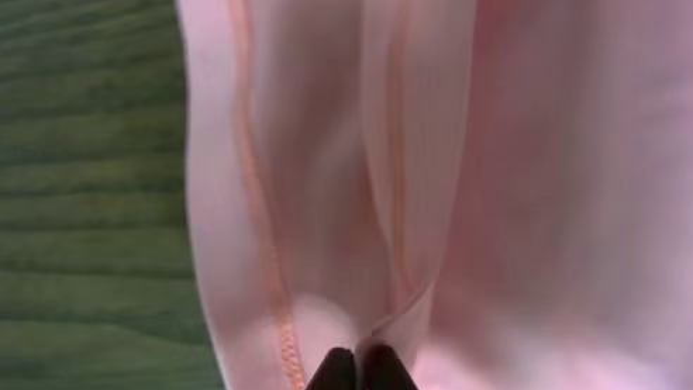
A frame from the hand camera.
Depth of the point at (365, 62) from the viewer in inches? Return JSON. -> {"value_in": 3.9}
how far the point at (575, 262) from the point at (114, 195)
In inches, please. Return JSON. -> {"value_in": 4.6}
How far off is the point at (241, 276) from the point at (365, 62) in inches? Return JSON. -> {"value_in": 2.4}
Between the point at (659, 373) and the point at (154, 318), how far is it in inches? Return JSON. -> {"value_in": 4.9}
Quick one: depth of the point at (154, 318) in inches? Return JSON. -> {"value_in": 5.0}
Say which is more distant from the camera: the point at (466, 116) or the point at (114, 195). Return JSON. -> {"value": "point at (114, 195)"}
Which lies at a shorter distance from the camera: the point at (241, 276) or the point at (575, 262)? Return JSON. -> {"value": "point at (575, 262)"}
